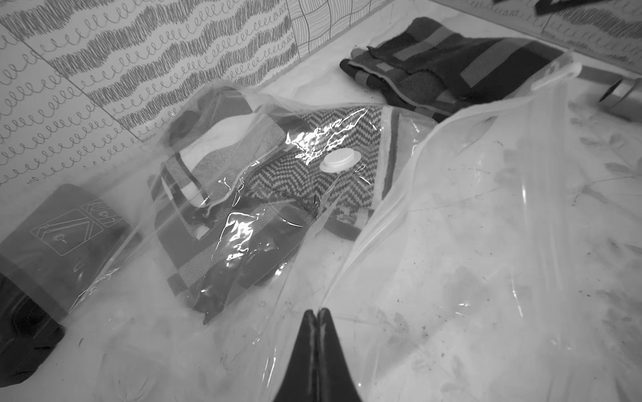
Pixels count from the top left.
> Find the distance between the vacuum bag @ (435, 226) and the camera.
31.4 centimeters
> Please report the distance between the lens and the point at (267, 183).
34.3 centimeters
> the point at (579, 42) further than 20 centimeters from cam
Yes
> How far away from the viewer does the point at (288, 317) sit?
29.8 centimeters
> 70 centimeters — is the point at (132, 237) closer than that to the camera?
Yes
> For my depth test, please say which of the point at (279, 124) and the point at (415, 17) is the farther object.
The point at (415, 17)
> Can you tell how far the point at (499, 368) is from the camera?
23.6 centimeters
